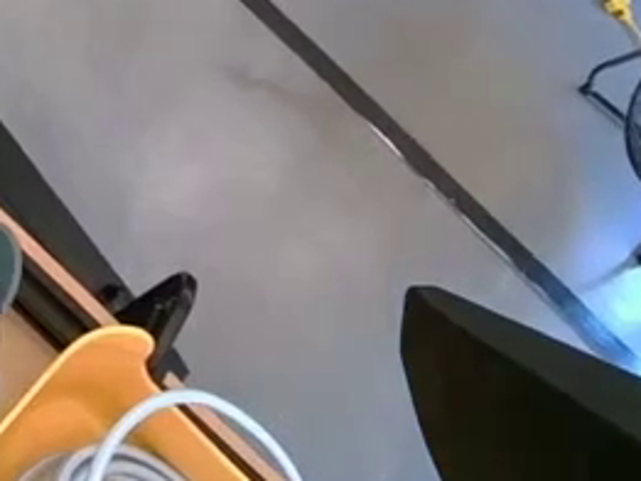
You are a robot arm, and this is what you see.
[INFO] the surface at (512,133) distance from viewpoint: 221.3 centimeters
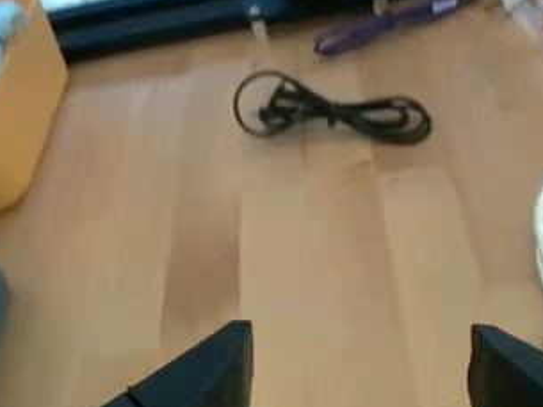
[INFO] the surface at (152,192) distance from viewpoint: 42.0 centimeters
